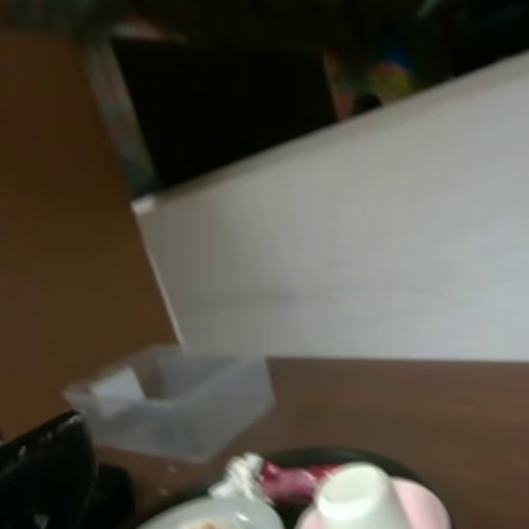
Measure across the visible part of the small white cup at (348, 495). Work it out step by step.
Real span ~ 5.8 cm
Endpoints: (315, 495), (397, 495)
Span in the image = 397 - 315 = 82 px
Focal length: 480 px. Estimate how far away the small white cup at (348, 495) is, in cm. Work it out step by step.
Depth = focal length * real span / span in the image = 480 * 5.8 / 82 = 34.0 cm
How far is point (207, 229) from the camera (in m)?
0.935
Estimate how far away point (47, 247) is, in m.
0.920
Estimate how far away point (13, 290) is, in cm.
87.0
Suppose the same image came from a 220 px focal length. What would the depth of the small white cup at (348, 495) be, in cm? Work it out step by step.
Depth = focal length * real span / span in the image = 220 * 5.8 / 82 = 15.6 cm
